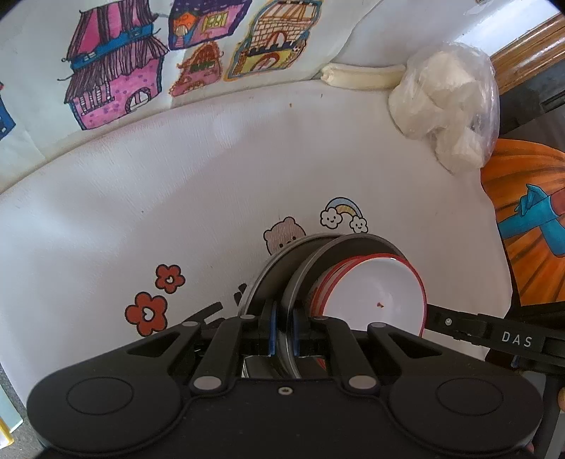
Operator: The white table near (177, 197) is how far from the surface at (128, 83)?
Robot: 3.9 inches
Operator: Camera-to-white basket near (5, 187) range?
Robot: not found
